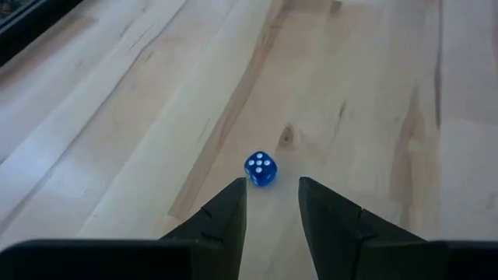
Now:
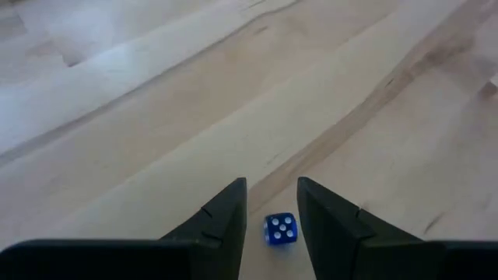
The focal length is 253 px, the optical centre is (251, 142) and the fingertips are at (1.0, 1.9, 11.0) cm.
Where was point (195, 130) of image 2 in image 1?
[131, 148]
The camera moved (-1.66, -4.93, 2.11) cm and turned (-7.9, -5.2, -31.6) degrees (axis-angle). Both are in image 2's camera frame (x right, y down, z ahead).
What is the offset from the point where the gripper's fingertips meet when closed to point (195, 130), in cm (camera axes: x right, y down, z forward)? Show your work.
Same point in image 1: (131, 148)
Lens distortion: small
With the camera's turn undone = (131, 148) rotated by (7.9, 5.2, 31.6) degrees = (178, 58)
Disparity in y = 58 - 130 = -72 px
Pixels from centre = 58 - 142 = -84 px
Depth = (focal length * move down - pixels from centre * move ahead) / disparity = (253 * (-4.93) - (-84) * 2.11) / (-72) = (-1247.29 - (-177.24)) / (-72) = -1070.05 / (-72) = 14.9 cm
Right of the camera = (x - centre x) * depth / focal length = (195 - 251) * 14.9 / 253 = -3.3 cm
Down from the camera = (y - centre y) * depth / focal length = (130 - 142) * 14.9 / 253 = -0.7 cm
Offset = (right, down, depth) - fingertips = (-3.3, -0.7, 14.9) - (1.0, 1.9, 11.0) = (-4.3, -2.6, 3.9) cm
Would the fingertips close on that exact spot? no
